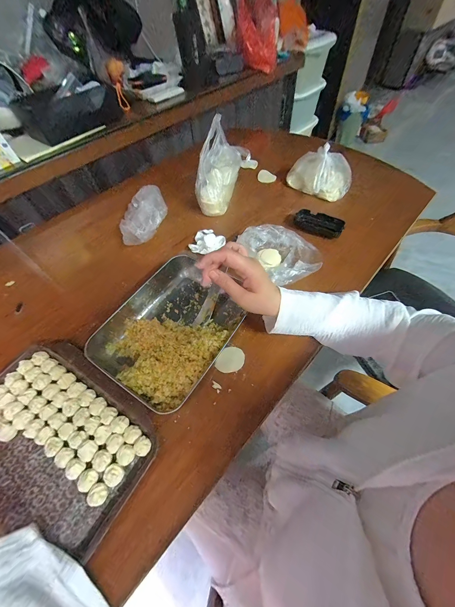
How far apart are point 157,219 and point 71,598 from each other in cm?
58.3

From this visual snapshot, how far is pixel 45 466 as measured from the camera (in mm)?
330

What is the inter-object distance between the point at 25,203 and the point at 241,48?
1.11 meters

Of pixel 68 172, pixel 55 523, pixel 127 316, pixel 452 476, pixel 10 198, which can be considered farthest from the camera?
pixel 68 172

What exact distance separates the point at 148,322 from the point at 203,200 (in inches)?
13.45

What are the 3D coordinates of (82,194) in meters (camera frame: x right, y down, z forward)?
(-0.478, -0.359, 0.790)

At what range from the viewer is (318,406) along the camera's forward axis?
59.3cm

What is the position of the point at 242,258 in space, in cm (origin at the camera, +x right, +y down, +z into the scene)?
(2.0, -6.0, 32.0)

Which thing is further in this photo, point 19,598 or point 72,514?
point 72,514

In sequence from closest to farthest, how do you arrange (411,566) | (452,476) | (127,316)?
1. (411,566)
2. (452,476)
3. (127,316)

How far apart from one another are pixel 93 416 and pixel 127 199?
0.78m

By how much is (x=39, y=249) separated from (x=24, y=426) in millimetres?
617

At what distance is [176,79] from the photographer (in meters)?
0.97

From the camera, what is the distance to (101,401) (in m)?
0.36

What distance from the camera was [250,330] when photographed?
428mm

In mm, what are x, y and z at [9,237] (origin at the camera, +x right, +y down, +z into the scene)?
(-632, -192, 695)

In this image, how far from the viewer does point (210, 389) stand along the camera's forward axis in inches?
14.74

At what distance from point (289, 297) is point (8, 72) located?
107.2cm

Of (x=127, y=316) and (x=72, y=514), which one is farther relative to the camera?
(x=127, y=316)

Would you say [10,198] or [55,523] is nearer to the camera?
[55,523]

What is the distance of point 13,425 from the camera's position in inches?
13.83

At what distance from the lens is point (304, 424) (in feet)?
1.86

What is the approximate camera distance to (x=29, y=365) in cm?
40.1
